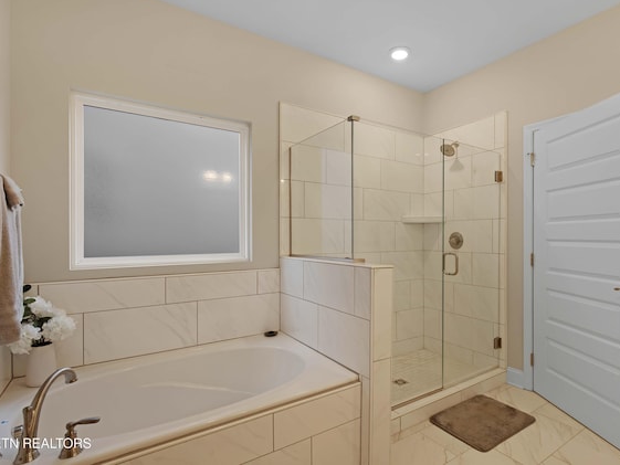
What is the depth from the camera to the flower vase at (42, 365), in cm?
162.2
